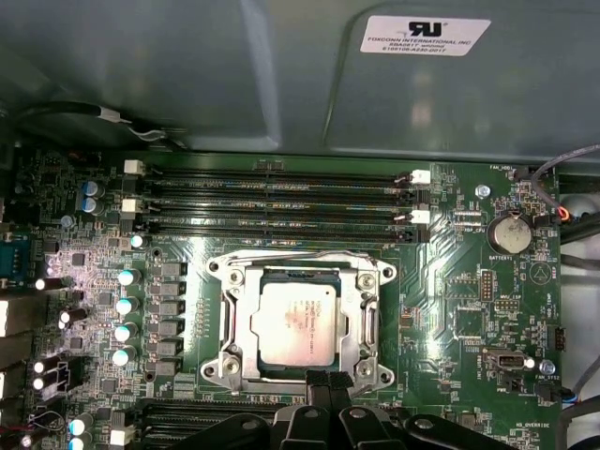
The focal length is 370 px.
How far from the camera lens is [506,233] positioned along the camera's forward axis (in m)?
0.197

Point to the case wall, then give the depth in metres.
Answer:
[282, 76], 0.121 metres

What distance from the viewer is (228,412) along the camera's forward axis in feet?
0.635

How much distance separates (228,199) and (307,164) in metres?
0.047

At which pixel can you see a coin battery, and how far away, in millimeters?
(508,233), 197 millimeters

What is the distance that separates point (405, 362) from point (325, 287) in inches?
2.36

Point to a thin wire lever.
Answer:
[300, 256]

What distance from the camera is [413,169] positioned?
0.204 meters

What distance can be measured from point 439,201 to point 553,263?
72 mm

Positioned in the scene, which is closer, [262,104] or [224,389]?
[262,104]

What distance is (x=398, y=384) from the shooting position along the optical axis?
7.77 inches

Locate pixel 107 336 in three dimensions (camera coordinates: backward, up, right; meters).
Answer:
(-0.198, -0.057, -0.104)

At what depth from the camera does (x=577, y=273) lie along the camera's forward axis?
0.217 m

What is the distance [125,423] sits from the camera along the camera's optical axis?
17.7cm

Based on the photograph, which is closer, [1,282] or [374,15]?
[374,15]

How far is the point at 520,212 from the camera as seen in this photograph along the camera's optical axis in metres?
0.199

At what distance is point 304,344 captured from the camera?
191 mm

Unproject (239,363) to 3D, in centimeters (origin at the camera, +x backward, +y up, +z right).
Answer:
(-19.1, -6.9, -3.1)

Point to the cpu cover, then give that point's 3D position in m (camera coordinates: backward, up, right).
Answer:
[239, 323], at (-0.193, -0.049, -0.032)

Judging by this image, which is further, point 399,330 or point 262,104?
point 399,330

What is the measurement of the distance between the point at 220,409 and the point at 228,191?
11.5 centimetres
